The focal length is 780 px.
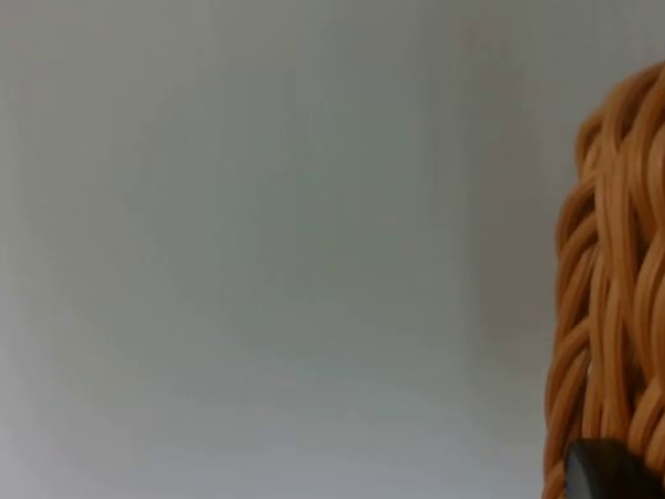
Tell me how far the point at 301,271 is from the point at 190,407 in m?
0.058

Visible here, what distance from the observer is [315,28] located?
266 mm

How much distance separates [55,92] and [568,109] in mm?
184

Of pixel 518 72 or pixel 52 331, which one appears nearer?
pixel 52 331

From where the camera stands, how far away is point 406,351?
0.922ft

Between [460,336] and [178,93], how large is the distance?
131 mm

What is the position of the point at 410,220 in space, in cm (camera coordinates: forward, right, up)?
(28.1, 2.8, 1.1)

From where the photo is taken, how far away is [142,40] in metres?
0.246

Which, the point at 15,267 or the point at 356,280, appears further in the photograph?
the point at 356,280

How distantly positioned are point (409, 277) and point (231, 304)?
0.066m

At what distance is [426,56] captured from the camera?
0.280 meters

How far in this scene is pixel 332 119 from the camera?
269mm

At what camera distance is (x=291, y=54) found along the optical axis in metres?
0.263

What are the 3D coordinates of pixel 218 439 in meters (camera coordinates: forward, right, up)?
(0.257, -0.037, -0.063)

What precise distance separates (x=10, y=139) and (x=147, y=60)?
0.047 m

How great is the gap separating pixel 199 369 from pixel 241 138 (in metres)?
0.077

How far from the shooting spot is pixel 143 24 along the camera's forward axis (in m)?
0.246

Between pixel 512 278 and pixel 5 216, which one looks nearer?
pixel 5 216

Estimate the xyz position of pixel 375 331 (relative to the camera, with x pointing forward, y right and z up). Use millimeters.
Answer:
(276, 15, -29)

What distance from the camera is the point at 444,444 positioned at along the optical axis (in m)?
0.287

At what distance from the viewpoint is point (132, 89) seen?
246 mm
